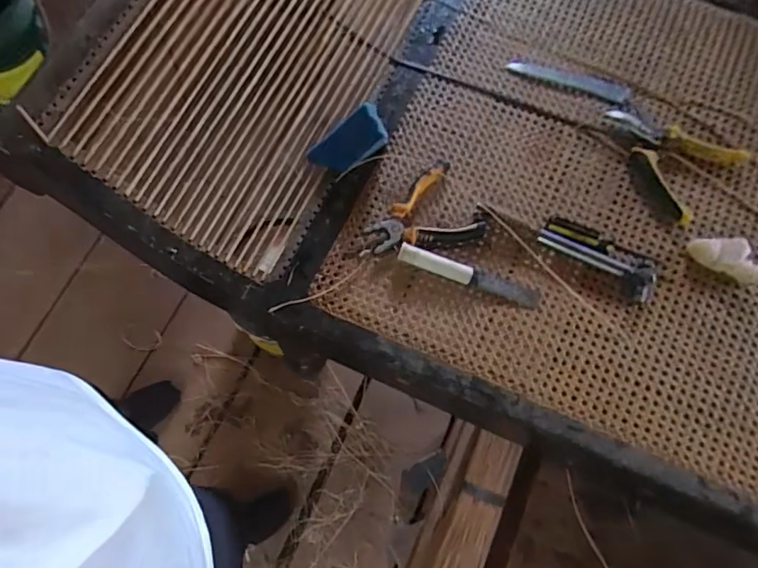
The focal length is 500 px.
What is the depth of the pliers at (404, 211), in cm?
65.5
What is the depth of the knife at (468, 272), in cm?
62.7
